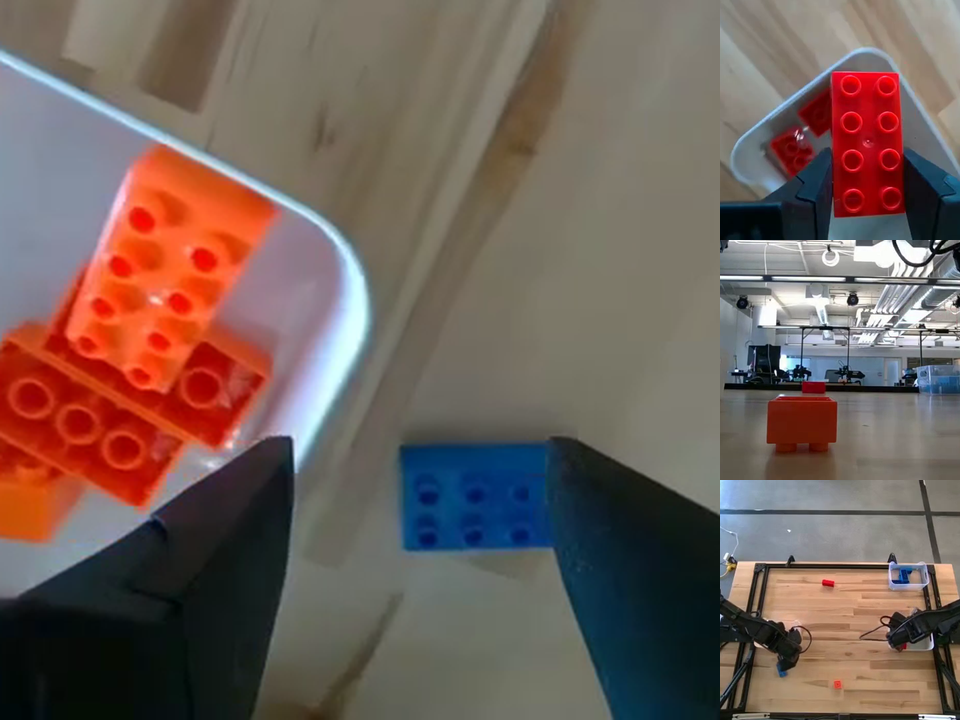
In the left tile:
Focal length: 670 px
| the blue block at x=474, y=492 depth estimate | 22.5 cm |
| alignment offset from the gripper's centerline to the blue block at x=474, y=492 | Right 2.5 cm, down 6.5 cm |
